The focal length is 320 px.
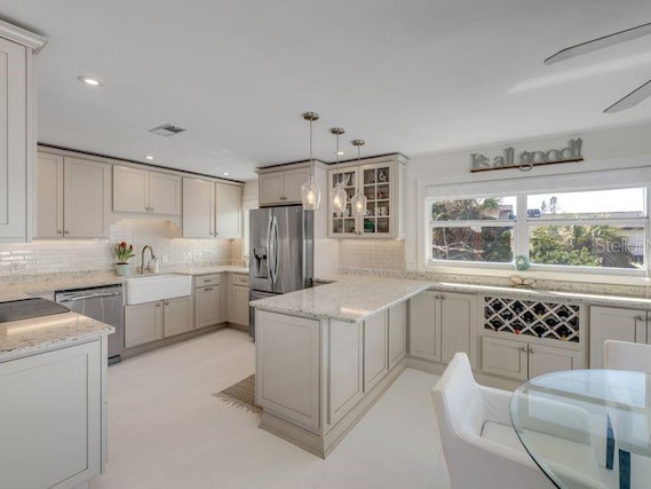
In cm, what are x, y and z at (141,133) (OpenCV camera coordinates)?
(-176, -106, 302)

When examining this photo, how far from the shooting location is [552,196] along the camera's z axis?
337cm

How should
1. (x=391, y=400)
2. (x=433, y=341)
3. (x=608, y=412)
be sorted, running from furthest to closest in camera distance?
(x=433, y=341)
(x=391, y=400)
(x=608, y=412)

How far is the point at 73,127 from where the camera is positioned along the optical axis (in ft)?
9.31

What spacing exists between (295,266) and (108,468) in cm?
257

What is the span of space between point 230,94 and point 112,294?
8.91 ft

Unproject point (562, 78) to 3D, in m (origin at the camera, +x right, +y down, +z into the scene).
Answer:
(1.47, -1.03, 2.06)

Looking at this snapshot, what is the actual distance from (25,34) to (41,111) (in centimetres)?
122

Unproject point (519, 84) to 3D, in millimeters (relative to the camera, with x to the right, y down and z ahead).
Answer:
(1256, -1037, 2129)

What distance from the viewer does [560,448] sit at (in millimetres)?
1197

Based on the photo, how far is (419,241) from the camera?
4.01 m

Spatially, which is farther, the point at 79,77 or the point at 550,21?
the point at 79,77

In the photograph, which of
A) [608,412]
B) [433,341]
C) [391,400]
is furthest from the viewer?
[433,341]

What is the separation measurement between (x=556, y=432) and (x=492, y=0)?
5.85 feet

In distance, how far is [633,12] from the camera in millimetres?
1469

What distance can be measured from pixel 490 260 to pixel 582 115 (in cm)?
161

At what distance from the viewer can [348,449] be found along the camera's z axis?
2.20m

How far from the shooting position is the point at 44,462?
1502 millimetres

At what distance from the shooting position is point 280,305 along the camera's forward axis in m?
2.32

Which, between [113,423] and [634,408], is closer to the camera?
[634,408]

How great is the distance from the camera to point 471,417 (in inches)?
60.8

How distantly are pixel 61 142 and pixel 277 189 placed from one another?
7.80ft

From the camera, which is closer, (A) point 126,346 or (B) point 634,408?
(B) point 634,408
